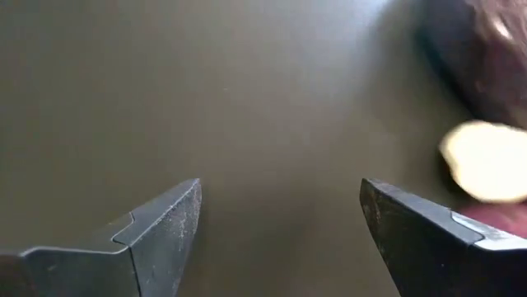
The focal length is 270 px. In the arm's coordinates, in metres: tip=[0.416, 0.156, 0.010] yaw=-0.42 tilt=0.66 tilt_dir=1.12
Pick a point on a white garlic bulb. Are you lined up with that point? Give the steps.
White garlic bulb: pixel (486, 161)
Going straight down, the gripper lands at: (285, 199)
Gap right in the picture ≈ 0.084 m
Gap up in the picture ≈ 0.013 m
Picture right, in the arm's axes = (cos(yaw), sin(yaw)) = (cos(-0.42), sin(-0.42)) = (0.913, -0.408)
Picture up, in the arm's axes = (-sin(yaw), cos(yaw)) = (0.408, 0.913)
Move = gap right * picture right + gap up * picture up = 0.084 * (0.913, -0.408) + 0.013 * (0.408, 0.913) = (0.082, -0.022) m
Goal = tip + move = (0.416, 0.156) + (0.082, -0.022) = (0.498, 0.134) m
Length of the move = sqrt(0.082^2 + (-0.022)^2) = 0.085 m
Lined up (within 0.02 m)? 0.085 >= 0.02, so no
